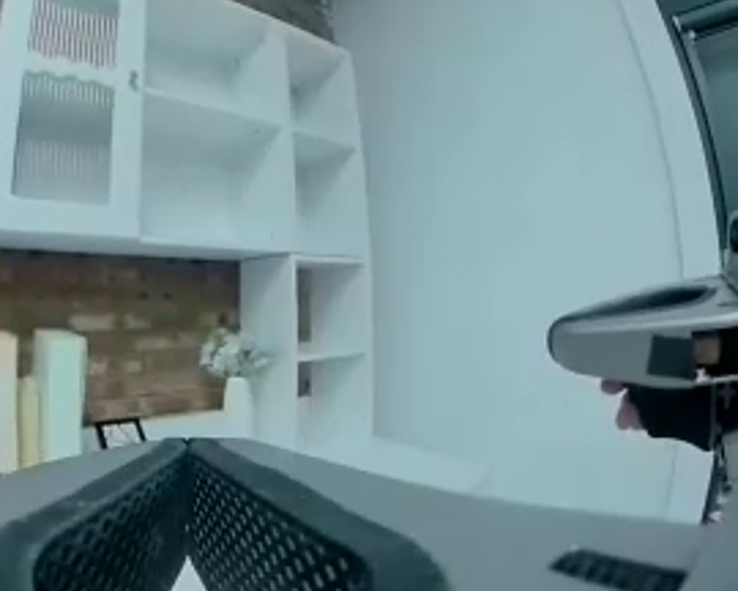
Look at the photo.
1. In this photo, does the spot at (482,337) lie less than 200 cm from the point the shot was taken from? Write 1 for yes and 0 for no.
1
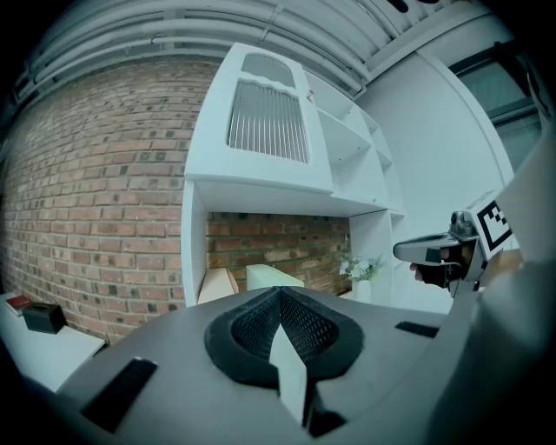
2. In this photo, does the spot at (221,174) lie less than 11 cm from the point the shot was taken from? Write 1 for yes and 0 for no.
0
